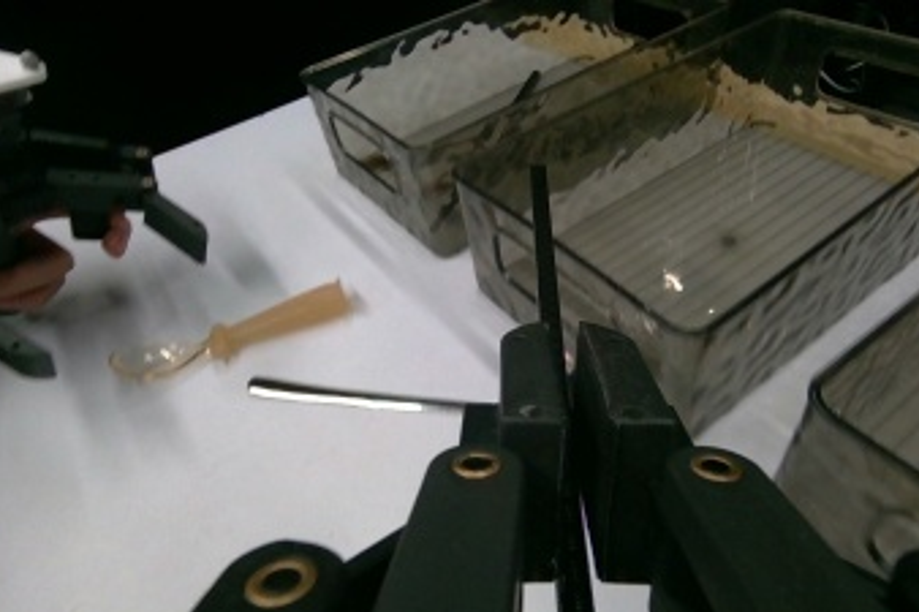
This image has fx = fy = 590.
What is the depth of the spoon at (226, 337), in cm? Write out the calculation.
Physical span ≈ 13.5 cm
Edges: (118, 373), (345, 299)
Span in pixels = √((345 - 118)² + (373 - 299)²) = 239 px
Distance = focal length × physical span / span in pixels = 590 × 13.5 / 239 = 33.3 cm
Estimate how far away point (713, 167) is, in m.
0.393
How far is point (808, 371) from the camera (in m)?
0.272
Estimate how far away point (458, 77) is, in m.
0.471
